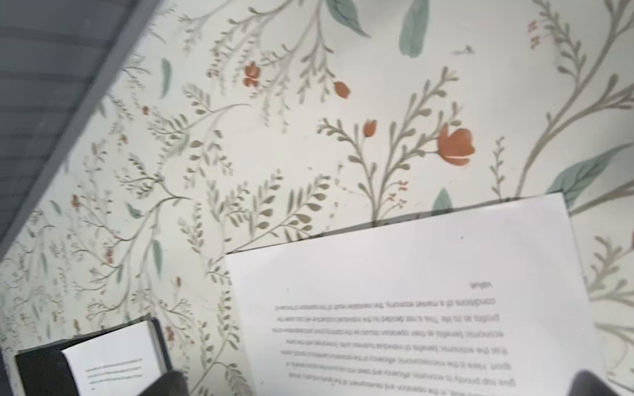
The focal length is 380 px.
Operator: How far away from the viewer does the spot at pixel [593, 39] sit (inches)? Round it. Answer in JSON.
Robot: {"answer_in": 4}
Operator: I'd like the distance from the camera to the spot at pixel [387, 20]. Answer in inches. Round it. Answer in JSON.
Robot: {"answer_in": 6}
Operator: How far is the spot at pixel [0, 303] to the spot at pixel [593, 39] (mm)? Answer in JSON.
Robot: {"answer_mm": 865}
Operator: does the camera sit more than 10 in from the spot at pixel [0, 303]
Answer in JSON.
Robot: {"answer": true}
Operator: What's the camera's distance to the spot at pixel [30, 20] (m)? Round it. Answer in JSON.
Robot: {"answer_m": 0.32}
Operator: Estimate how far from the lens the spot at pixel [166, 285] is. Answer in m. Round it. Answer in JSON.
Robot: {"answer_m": 0.33}
